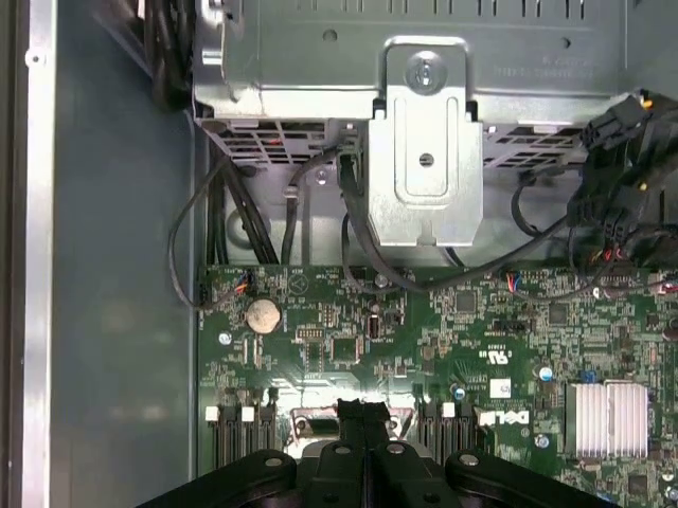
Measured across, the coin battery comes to 2.0 centimetres.
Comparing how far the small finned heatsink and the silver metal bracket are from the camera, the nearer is the silver metal bracket.
